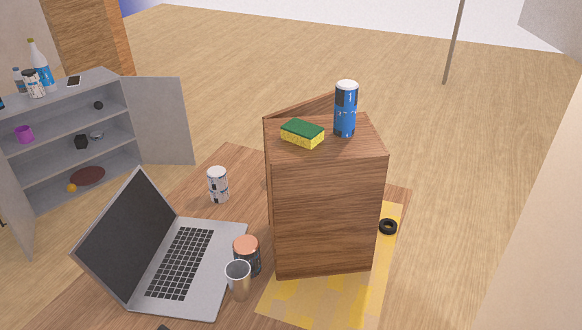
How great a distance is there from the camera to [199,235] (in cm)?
125.8

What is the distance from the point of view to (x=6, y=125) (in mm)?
2353

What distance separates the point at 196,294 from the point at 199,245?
7.03 inches

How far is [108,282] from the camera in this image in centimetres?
101.9

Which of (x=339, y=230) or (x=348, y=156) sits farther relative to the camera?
(x=339, y=230)

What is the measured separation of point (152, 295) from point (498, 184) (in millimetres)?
2351

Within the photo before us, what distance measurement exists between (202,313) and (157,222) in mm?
336

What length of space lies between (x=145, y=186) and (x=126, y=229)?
0.513ft

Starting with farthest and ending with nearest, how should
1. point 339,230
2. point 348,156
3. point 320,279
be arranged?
point 320,279, point 339,230, point 348,156

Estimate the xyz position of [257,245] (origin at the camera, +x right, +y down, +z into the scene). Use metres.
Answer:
(-0.092, 0.217, 1.093)

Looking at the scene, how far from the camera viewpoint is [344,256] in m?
1.102

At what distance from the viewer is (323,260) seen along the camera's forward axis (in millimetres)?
1102

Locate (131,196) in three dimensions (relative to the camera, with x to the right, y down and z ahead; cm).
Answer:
(-46.1, 9.2, 116.3)

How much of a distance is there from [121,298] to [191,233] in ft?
0.948

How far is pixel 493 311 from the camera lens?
4.472 feet

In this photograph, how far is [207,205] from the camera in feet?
4.567

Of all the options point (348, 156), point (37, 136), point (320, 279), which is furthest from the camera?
point (37, 136)

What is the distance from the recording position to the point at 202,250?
3.963ft

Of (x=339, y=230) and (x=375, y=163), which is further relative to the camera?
(x=339, y=230)

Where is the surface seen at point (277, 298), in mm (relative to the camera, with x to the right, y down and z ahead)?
(-36, 359, 1083)

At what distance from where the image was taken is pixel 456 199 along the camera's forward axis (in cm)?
253.9

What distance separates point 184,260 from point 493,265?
167.8 centimetres

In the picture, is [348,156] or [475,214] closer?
[348,156]
